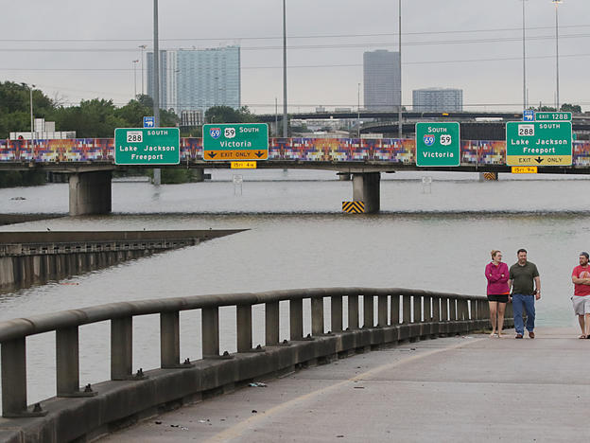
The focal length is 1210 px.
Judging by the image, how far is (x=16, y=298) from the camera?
159 feet

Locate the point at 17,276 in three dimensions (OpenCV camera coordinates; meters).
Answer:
(-12.71, 2.53, 55.41)

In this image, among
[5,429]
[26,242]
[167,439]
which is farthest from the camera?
[26,242]

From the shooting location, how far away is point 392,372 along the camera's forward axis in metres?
13.8

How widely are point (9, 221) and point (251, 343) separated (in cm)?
6876

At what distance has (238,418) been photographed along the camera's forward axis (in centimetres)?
985

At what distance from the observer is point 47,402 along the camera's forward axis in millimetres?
8252

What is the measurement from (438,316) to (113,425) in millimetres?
17167

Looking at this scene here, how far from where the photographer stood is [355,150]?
79.1 metres

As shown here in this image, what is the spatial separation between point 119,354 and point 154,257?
49.9 m

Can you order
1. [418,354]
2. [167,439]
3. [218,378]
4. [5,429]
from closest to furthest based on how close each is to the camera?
[5,429]
[167,439]
[218,378]
[418,354]

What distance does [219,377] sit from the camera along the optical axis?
11.1 metres

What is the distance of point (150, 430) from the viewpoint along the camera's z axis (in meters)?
9.26

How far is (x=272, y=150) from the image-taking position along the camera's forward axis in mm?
77947

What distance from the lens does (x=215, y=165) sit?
3072 inches

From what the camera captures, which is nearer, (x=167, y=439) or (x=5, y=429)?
(x=5, y=429)

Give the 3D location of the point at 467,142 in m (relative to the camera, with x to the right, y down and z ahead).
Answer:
(10.97, -5.02, 76.75)

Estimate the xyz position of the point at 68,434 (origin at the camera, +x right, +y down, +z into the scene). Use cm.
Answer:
(-152, 142, 810)

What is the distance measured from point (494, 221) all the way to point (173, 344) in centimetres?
6570

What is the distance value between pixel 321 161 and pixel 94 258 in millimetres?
23570

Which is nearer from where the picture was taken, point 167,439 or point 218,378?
point 167,439

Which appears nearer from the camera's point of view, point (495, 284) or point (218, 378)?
point (218, 378)

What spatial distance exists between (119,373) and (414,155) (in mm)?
69897
